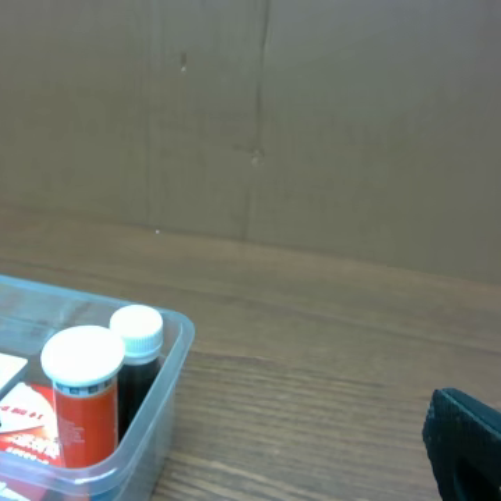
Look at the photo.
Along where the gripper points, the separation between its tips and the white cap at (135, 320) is 0.142 metres.
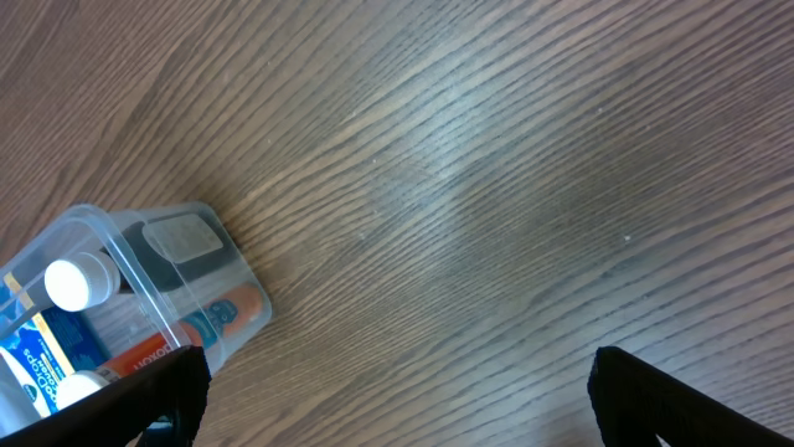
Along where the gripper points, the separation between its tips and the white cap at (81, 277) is 0.106 metres.
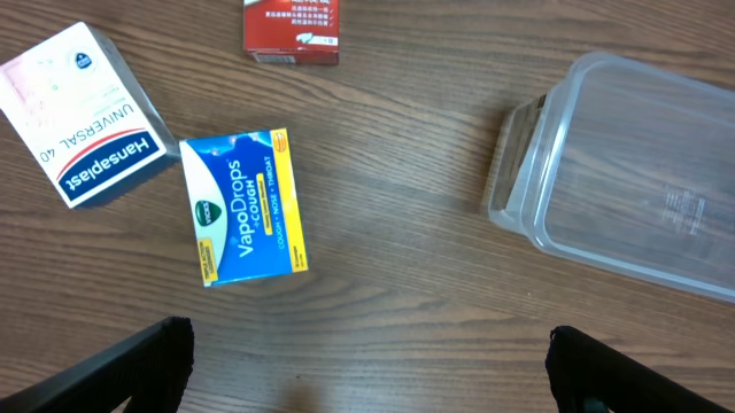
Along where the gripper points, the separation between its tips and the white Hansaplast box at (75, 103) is 0.193 metres.
